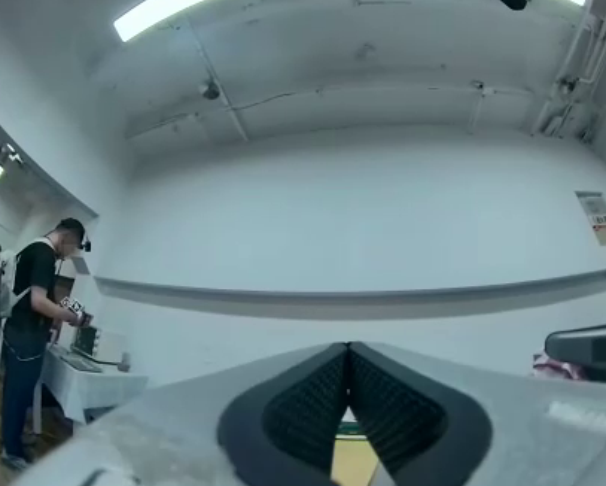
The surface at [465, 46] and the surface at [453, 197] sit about 1.31m from each other.
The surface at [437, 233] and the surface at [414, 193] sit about 0.35m from each other.
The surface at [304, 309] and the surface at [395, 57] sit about 2.10m from each other.
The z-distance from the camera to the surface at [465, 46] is 1.12m.
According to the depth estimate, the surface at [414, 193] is 1.45m from the camera.
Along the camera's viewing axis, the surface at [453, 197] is 1.35m out.
